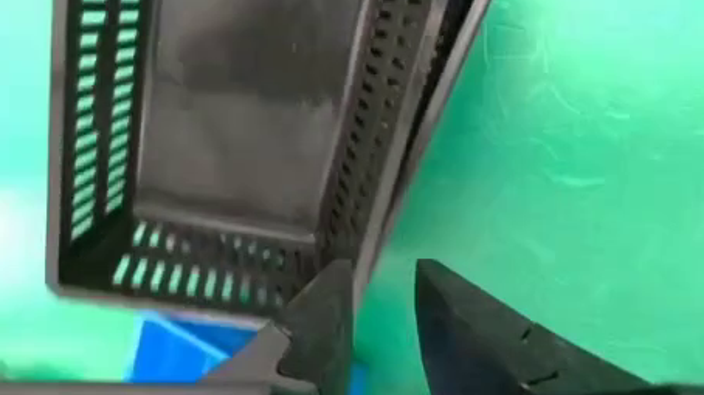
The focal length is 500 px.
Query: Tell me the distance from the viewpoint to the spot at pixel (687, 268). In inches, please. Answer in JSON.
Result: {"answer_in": 8.2}
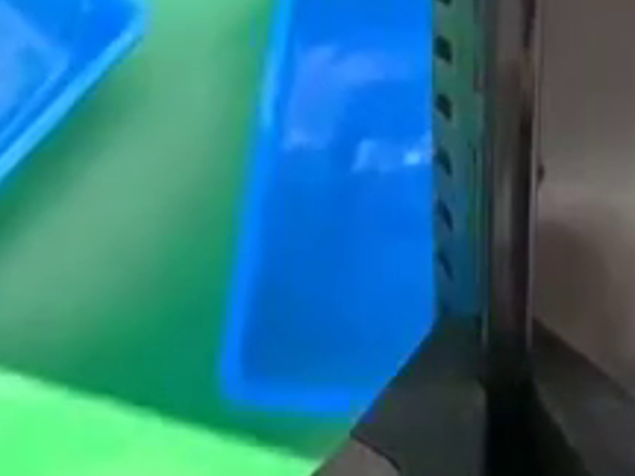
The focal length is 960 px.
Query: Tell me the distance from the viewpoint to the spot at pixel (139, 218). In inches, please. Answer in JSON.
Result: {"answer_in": 12.0}
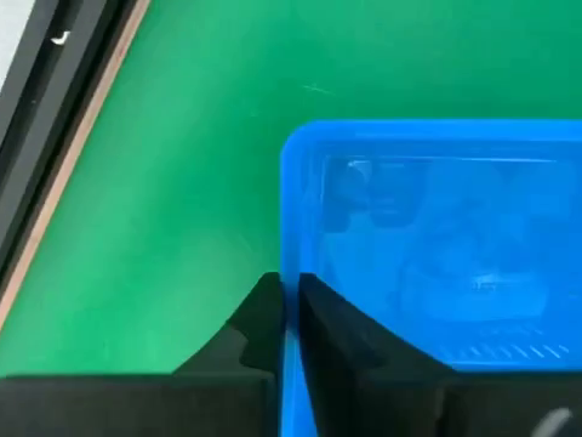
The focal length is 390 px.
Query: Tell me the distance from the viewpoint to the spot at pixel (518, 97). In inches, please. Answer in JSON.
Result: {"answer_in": 5.3}
